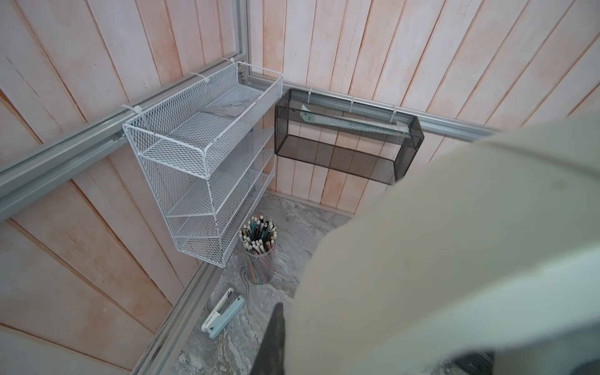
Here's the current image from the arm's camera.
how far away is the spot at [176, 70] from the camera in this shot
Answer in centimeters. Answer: Approximately 38.9 cm.
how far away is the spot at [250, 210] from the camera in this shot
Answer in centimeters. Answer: Approximately 52.4 cm.
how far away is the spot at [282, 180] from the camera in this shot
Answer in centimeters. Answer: Approximately 81.9 cm.
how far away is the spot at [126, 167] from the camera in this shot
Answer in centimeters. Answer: Approximately 34.5 cm.
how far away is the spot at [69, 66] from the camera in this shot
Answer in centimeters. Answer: Approximately 24.7 cm.
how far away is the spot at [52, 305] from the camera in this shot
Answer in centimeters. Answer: Approximately 29.3 cm.
